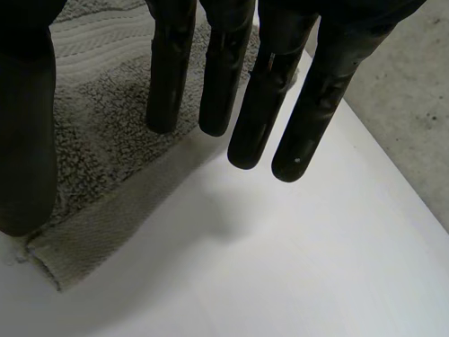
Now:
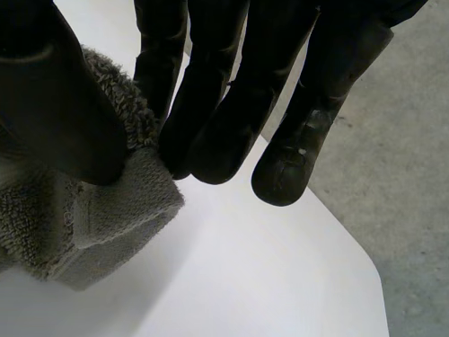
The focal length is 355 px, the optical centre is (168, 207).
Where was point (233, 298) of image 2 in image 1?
out of view
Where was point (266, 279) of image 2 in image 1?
out of view
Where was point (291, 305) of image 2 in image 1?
out of view
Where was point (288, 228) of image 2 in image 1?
out of view
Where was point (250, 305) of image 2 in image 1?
out of view
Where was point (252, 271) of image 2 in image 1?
out of view
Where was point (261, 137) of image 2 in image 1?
[441, 227]
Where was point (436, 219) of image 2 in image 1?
out of view
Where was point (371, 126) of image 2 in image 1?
out of view
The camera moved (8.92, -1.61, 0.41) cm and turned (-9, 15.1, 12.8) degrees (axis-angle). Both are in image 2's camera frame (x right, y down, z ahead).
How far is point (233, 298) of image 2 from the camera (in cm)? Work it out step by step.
Same point in image 1: out of view, so can't triangulate
Depth by eye ≈ 27.6 cm
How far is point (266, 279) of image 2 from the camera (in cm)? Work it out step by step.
Same point in image 1: out of view, so can't triangulate
Depth by eye ≈ 32.5 cm
